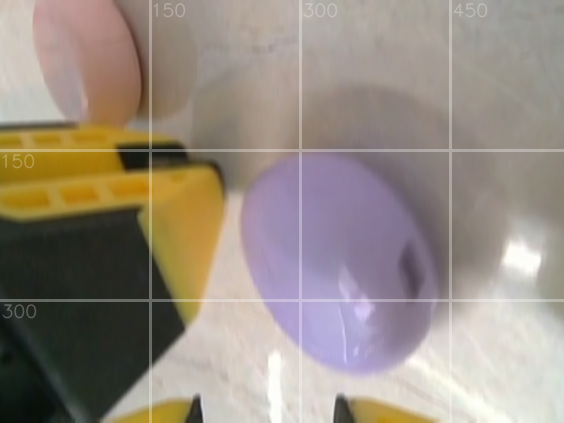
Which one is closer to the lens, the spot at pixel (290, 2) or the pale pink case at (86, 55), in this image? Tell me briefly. The spot at pixel (290, 2) is the nearer one.
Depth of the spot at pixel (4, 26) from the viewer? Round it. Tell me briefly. 27 centimetres or so.
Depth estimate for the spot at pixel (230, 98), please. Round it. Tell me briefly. The depth is 14 centimetres.
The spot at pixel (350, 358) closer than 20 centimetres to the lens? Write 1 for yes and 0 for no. 1
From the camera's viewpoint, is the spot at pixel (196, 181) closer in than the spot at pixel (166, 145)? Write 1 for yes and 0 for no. 1
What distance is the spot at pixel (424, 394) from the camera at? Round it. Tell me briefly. Close to 13 centimetres.
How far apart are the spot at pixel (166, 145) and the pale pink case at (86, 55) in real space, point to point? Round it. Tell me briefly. It comes to 4 centimetres.
